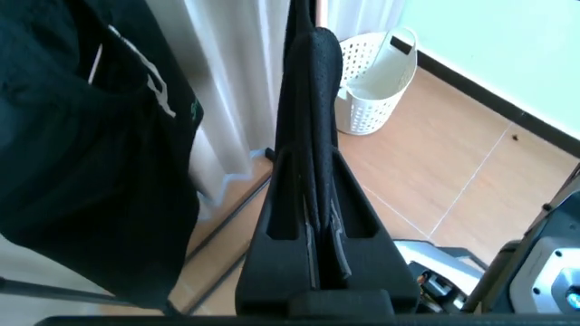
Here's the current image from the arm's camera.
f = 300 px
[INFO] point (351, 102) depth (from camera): 1.2 metres
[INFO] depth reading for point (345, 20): 1.3 metres
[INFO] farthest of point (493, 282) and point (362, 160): point (362, 160)
